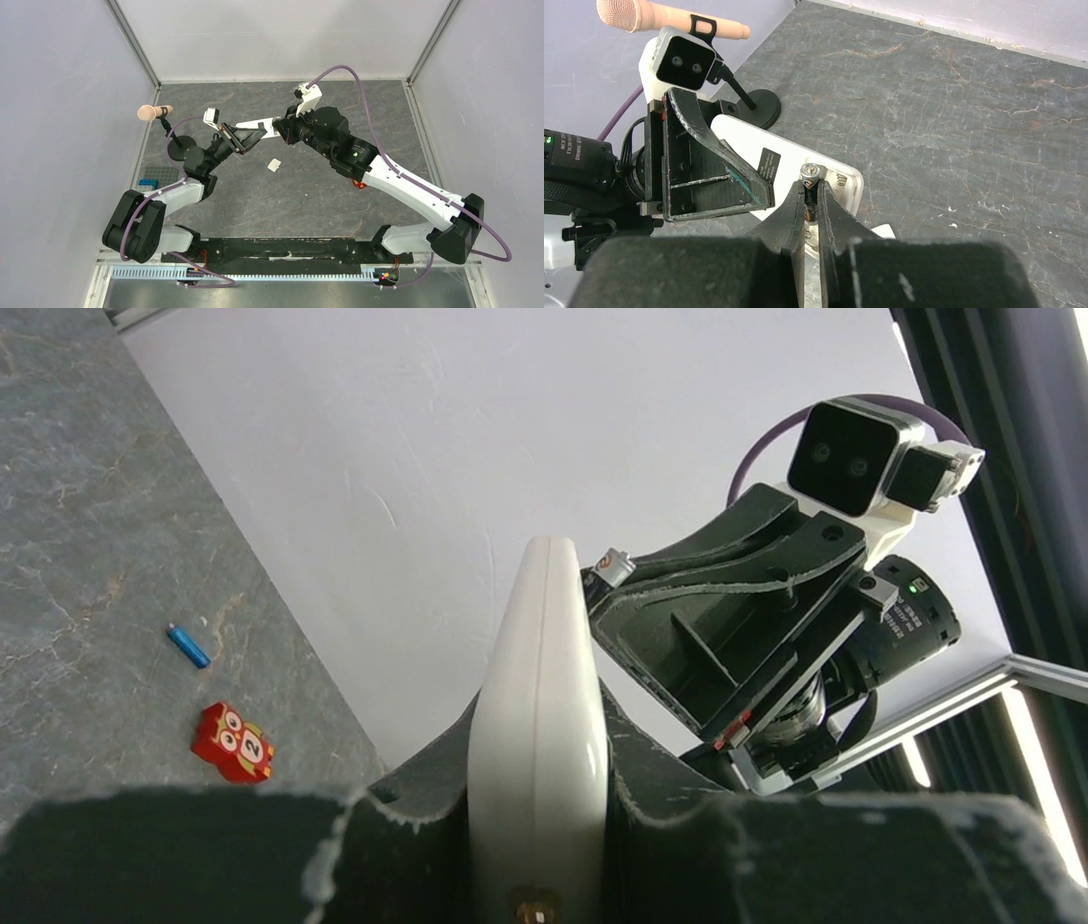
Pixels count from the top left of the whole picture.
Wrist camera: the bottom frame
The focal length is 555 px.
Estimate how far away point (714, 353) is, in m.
0.77
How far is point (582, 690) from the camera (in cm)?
8.3
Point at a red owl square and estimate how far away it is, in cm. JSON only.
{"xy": [235, 744], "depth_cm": 45.8}
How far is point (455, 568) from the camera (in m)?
0.79
